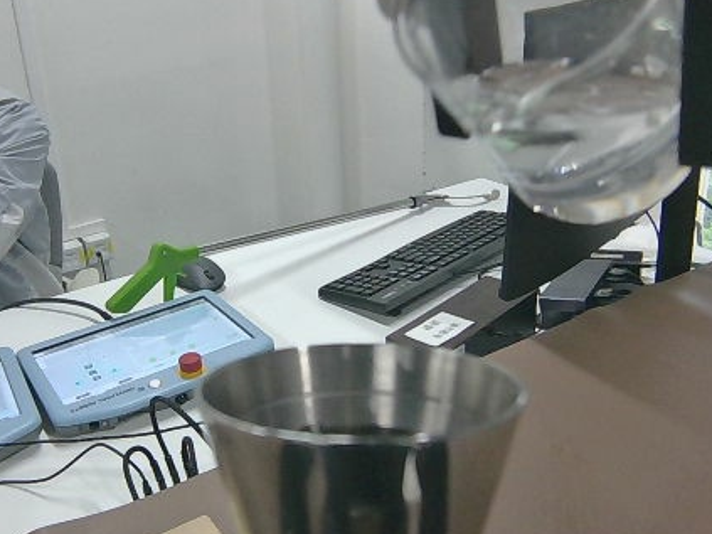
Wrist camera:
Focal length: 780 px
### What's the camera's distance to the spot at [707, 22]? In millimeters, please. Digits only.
223

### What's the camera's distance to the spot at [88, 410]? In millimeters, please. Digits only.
908

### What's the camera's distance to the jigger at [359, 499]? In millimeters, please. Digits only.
97

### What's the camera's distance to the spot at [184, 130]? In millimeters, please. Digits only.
2683

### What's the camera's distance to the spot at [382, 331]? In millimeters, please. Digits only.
1129

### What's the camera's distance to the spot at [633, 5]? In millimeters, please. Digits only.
235

